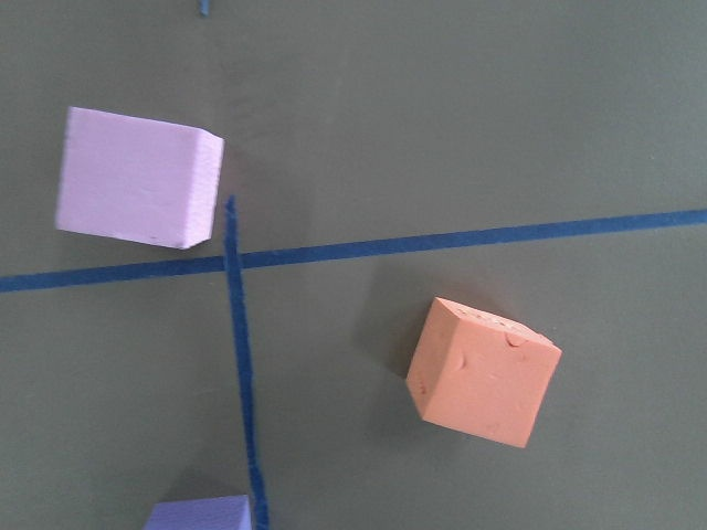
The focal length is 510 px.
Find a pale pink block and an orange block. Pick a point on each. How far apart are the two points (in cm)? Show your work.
Pale pink block: at (138, 176), depth ~ 24.8 cm
Orange block: at (482, 369), depth ~ 27.3 cm
Difference across the image ~ 19.9 cm
Depth difference = 27.3 - 24.8 = 2.5 cm
Total distance = sqrt(difference across the image**2 + depth difference**2) = sqrt(19.9**2 + 2.5**2) = 20.1 cm
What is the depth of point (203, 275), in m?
0.317
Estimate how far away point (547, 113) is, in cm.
31.6
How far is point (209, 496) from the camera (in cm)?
33.7
